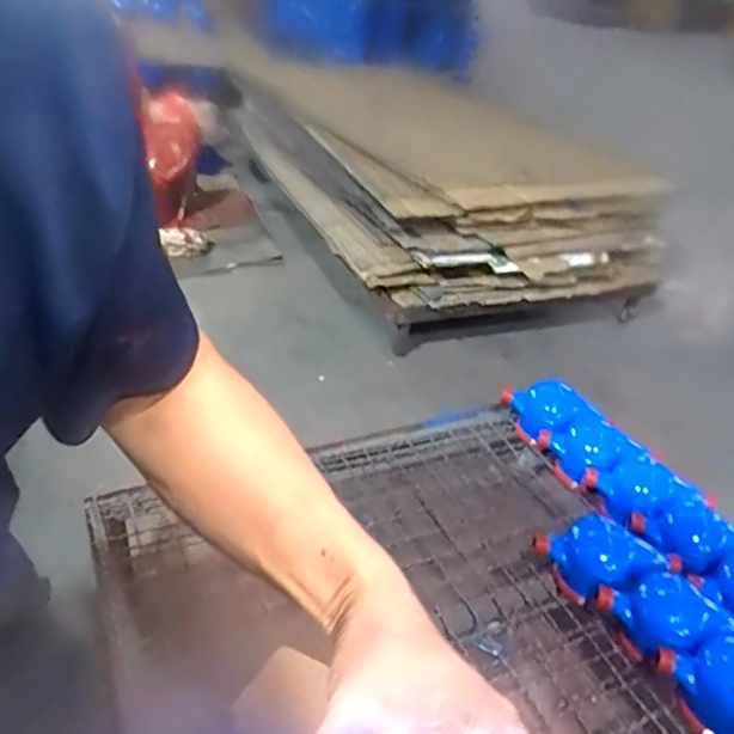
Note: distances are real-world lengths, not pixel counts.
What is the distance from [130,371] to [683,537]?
2.304 ft

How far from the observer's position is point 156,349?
1.158 feet

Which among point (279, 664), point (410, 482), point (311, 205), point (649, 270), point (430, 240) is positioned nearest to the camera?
point (279, 664)

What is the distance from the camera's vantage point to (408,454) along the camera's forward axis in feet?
3.15

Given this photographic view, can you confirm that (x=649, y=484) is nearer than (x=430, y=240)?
Yes

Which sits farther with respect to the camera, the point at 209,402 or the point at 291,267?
the point at 291,267

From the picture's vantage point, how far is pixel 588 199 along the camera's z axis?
1436 mm

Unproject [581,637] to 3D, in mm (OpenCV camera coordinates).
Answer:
(238, 301, 750)

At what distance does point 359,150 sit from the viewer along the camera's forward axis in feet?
5.25

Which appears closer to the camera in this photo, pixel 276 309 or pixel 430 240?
pixel 430 240

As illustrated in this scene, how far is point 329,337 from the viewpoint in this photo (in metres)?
1.44

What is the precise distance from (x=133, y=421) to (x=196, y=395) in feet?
0.13

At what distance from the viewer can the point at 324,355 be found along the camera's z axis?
55.45 inches

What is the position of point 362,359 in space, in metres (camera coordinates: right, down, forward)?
(-0.009, -0.016, 1.397)

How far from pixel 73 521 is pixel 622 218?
1.24m

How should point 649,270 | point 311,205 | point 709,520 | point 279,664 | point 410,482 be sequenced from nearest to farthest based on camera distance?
point 279,664 < point 709,520 < point 410,482 < point 649,270 < point 311,205

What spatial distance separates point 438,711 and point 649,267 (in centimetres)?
142.9

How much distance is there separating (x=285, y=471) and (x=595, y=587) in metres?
0.51

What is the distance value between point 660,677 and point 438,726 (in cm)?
53.8

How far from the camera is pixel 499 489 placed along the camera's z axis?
37.92 inches

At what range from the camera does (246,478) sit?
37.0 cm

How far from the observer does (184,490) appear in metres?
0.38

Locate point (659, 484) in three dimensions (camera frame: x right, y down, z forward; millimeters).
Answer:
(361, 145, 835)
